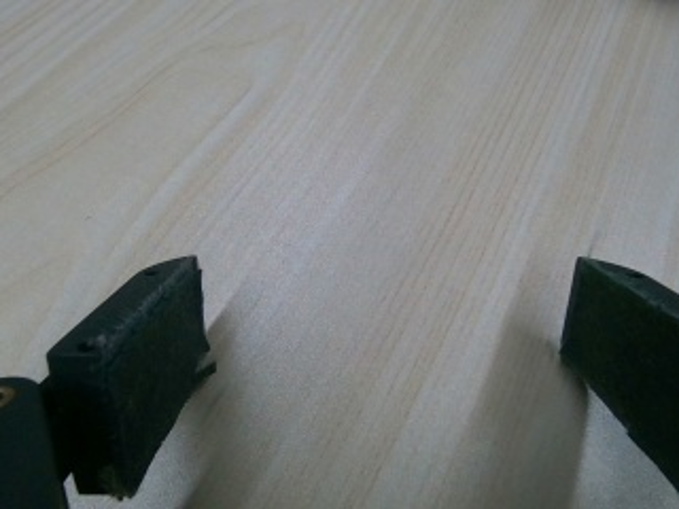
<question>Now determine: the spot at pixel <177, 338> or the spot at pixel <211, 183>, which is farther from the camera? Format: JSON</question>
<answer>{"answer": "spot at pixel <211, 183>"}</answer>
<question>Tell me if the spot at pixel <622, 94> is beyond 2 in from the camera. Format: JSON</question>
<answer>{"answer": true}</answer>
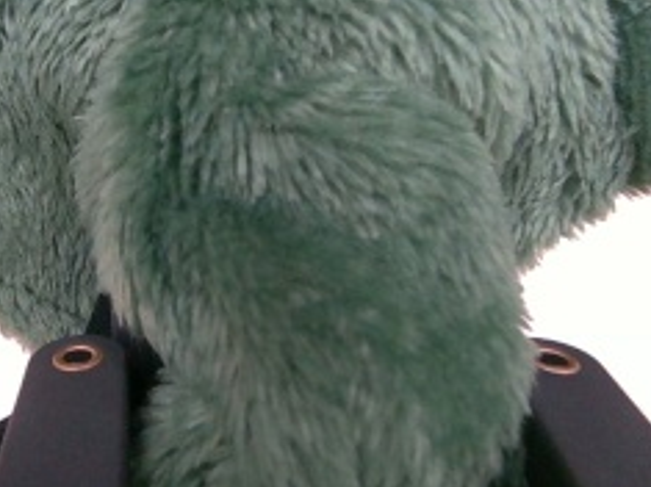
<question>Tell me if the spot at pixel <524, 405> is beyond 6 in from the camera. Format: JSON</question>
<answer>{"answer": false}</answer>
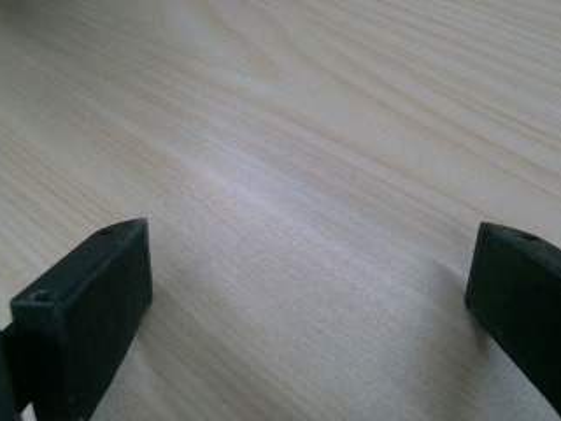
<question>Tell me if the spot at pixel <486, 216> is beyond 9.3 in from the camera. Format: JSON</question>
<answer>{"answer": false}</answer>
